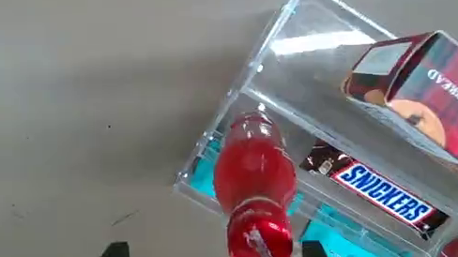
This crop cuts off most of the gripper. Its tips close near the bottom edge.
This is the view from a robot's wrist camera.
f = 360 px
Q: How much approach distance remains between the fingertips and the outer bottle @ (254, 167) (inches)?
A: 1.8
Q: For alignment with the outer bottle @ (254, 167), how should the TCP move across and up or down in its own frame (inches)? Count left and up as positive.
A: (-0.7, 1.0)
